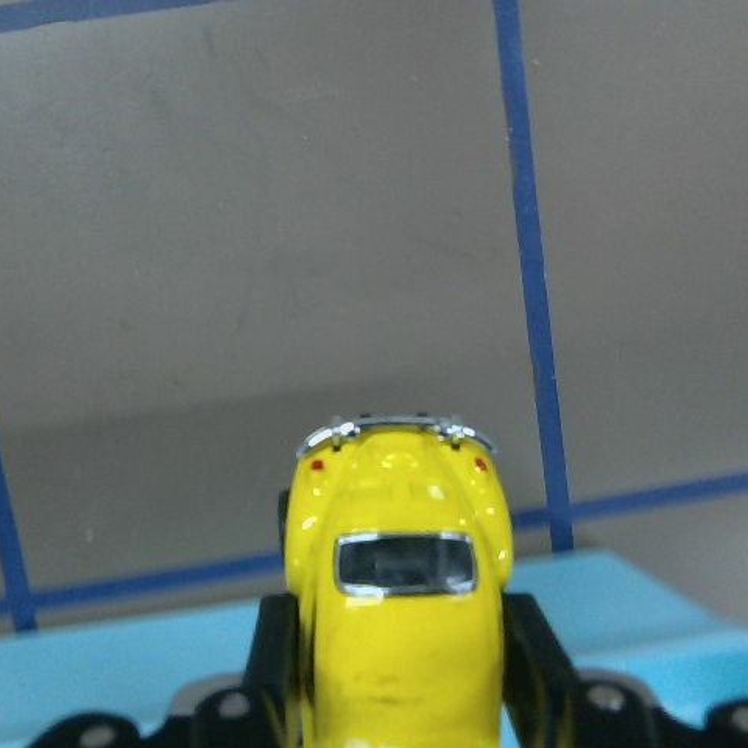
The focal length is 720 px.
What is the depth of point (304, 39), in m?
0.288
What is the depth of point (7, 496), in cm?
30.8
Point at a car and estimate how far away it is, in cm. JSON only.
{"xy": [396, 533], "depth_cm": 14.1}
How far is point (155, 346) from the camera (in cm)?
30.2
